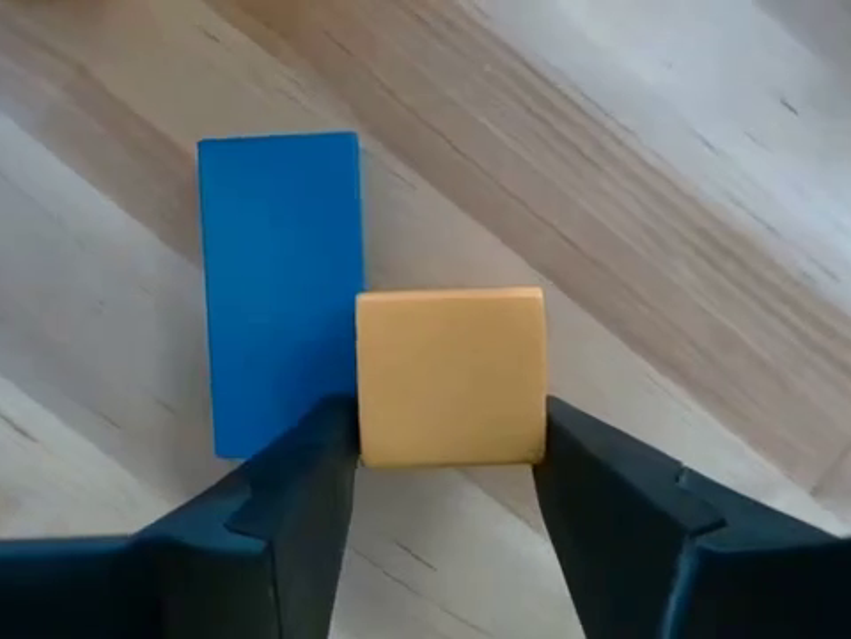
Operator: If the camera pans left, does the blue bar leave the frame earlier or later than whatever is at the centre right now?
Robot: later
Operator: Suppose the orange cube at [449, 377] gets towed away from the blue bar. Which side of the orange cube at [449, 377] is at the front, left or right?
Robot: right
